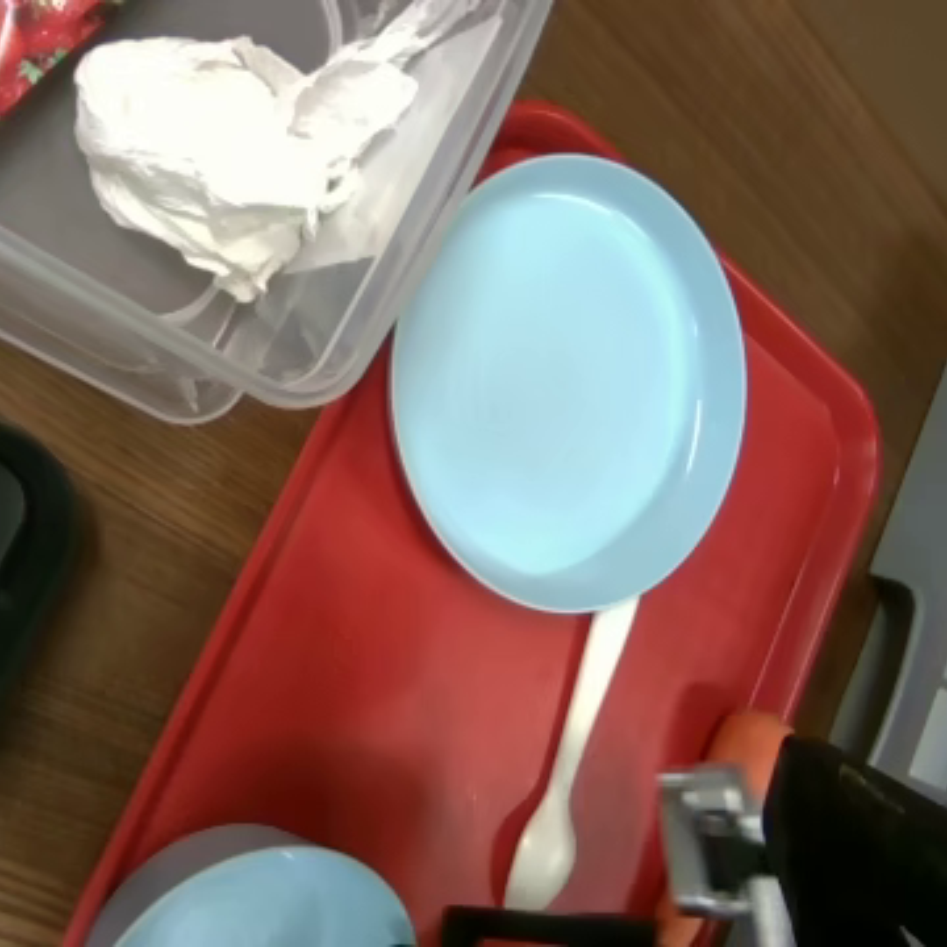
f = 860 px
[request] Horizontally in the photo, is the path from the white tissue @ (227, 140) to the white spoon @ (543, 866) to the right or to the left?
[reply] right
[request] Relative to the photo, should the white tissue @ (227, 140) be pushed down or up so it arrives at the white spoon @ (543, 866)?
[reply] down
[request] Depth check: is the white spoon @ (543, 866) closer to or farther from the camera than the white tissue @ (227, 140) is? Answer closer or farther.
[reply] farther
